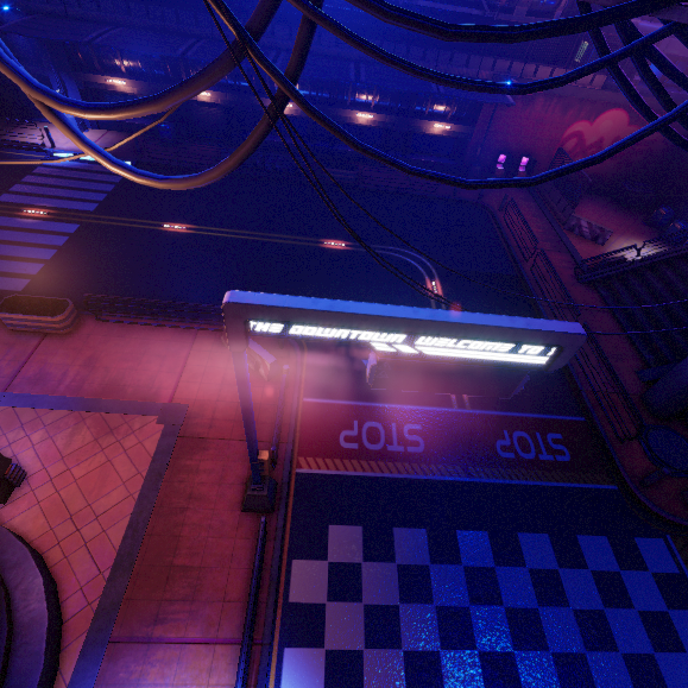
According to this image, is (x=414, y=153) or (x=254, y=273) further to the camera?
(x=414, y=153)

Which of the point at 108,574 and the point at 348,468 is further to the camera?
the point at 348,468

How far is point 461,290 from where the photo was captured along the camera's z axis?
725 inches

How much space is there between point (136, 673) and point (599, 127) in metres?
34.2

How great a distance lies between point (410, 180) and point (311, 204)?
305 inches

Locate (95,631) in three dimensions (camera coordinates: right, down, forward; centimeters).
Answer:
(-542, 629, 818)

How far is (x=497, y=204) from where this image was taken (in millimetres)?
24768

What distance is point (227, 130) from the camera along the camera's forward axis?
85.5 feet

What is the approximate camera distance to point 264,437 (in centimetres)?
1178

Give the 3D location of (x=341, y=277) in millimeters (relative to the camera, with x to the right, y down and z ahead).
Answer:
(-93, -3113, 18074)

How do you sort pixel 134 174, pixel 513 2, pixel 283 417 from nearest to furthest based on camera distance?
pixel 134 174, pixel 283 417, pixel 513 2

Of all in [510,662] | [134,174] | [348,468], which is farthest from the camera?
[348,468]

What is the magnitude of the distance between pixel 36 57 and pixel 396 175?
72.9ft

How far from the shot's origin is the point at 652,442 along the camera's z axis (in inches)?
516

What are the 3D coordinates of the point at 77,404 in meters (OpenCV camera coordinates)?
(-8.25, 1.90, 11.86)

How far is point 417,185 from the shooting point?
25.3m

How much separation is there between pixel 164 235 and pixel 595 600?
2150cm

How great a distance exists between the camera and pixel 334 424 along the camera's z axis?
12585 mm

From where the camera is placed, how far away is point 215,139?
26.5 meters

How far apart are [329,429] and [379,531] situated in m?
3.47

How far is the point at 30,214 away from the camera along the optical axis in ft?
61.5

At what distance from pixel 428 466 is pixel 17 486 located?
37.4 feet

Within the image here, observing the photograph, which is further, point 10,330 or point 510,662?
point 10,330
